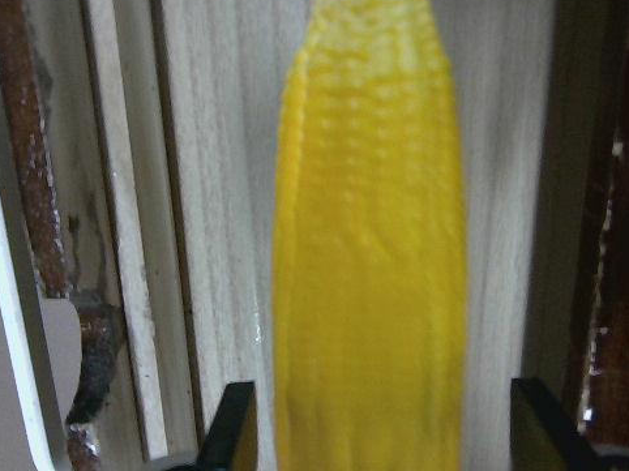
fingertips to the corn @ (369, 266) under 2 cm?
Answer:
No.
